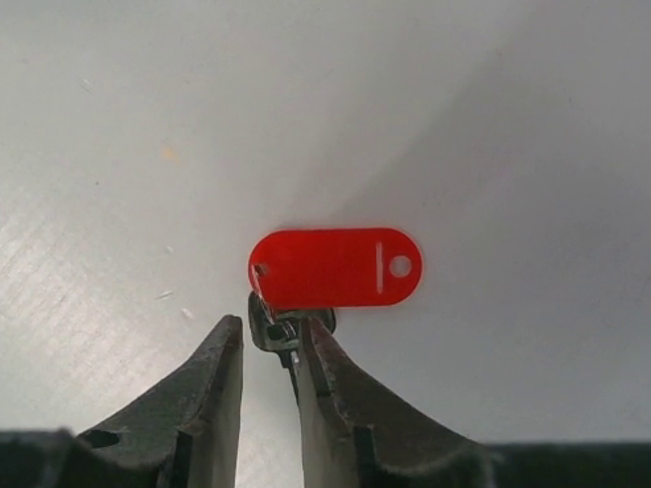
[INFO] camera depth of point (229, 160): 16 centimetres
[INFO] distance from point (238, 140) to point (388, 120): 4 centimetres
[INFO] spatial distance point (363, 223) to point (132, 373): 8 centimetres
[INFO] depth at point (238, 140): 16 centimetres
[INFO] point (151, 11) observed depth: 16 centimetres
